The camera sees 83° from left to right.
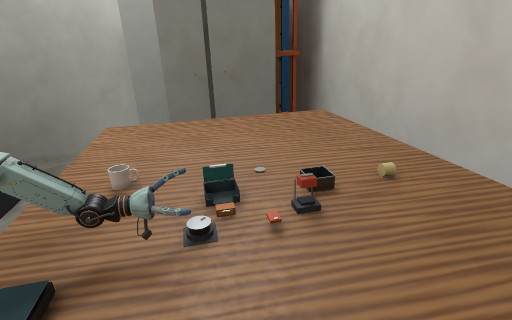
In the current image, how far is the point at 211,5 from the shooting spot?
8.781 feet

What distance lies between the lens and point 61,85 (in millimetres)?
3968

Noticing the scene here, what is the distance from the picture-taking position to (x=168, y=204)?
116.7 cm

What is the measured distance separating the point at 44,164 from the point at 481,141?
4857 mm

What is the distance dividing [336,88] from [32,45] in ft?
12.656

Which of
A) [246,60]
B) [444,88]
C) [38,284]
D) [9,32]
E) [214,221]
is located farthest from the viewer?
[9,32]

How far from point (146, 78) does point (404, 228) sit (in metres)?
3.680

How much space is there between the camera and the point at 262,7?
9.125ft

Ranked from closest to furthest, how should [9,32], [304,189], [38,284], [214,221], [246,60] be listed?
1. [38,284]
2. [214,221]
3. [304,189]
4. [246,60]
5. [9,32]

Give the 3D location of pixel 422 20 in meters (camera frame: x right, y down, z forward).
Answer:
(1.083, -0.907, 1.888)

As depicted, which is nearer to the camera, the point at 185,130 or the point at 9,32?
the point at 185,130

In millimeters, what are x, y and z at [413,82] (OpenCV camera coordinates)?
(1097, -540, 2023)

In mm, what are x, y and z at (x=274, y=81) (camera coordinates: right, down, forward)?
(195, -826, 3054)

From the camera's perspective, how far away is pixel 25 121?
4.017m

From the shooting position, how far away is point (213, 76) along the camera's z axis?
9.501 feet

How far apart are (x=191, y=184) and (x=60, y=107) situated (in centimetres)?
374.9

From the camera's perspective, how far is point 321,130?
2106 millimetres

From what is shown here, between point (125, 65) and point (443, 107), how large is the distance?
387.6 centimetres

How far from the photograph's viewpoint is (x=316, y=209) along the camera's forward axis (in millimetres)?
1076

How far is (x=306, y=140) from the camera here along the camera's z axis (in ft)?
6.218

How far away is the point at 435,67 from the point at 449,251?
1.417 metres

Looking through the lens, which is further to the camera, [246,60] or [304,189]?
[246,60]

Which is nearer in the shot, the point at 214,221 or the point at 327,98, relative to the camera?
the point at 214,221
